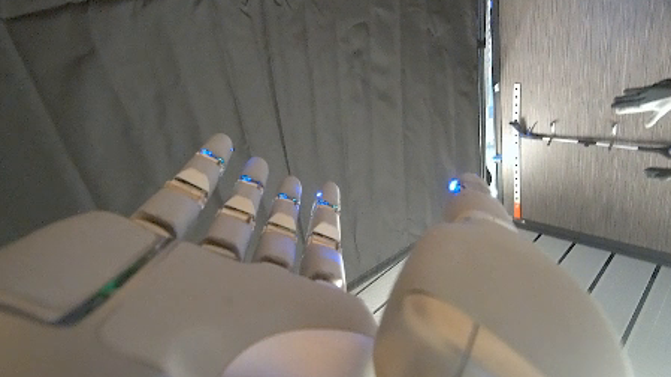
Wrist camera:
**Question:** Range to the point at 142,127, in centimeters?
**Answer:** 59.7

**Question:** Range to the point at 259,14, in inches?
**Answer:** 26.0

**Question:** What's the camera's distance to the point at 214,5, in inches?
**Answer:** 23.8

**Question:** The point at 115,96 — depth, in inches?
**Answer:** 22.0

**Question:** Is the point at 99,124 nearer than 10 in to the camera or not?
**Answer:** no

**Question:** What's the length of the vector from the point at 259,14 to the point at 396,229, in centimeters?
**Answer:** 72.3

